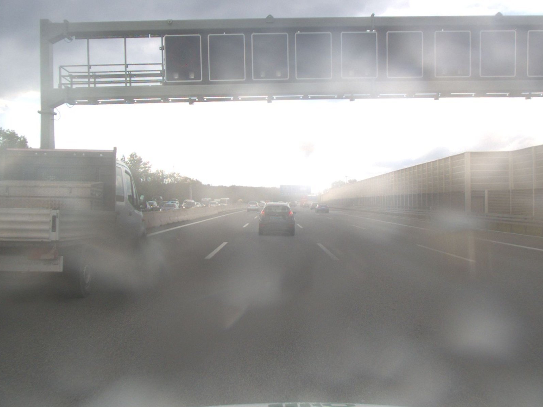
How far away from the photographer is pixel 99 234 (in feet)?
29.9

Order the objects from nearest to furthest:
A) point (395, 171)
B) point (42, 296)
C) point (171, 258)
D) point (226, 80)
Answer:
point (42, 296)
point (171, 258)
point (226, 80)
point (395, 171)

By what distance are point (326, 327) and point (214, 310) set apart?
179 centimetres

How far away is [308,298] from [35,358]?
4379 millimetres

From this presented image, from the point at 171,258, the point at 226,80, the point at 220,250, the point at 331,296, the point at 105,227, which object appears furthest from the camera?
the point at 226,80

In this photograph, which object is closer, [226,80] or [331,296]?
[331,296]

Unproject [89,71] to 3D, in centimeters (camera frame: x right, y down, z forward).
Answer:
(-738, -512, 2235)

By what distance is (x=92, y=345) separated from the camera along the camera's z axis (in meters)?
5.78

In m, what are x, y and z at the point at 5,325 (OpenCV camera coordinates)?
(-3.18, 1.39, 6.63)

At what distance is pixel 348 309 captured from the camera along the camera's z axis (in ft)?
25.7

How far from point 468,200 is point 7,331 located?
43.0 metres

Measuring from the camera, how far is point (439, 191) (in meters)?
52.6

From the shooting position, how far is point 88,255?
8.65 meters

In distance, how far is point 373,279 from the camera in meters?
10.7

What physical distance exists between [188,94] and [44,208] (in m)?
15.1

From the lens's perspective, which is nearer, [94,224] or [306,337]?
[306,337]

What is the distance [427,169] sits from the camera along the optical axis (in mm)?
56589

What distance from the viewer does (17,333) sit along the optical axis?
6.31 metres

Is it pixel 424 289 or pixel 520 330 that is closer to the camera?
pixel 520 330

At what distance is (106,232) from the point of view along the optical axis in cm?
950

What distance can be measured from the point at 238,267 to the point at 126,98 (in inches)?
477

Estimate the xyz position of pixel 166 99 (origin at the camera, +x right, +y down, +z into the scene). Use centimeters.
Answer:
(-445, -419, 2324)

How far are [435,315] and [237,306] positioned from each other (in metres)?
2.77
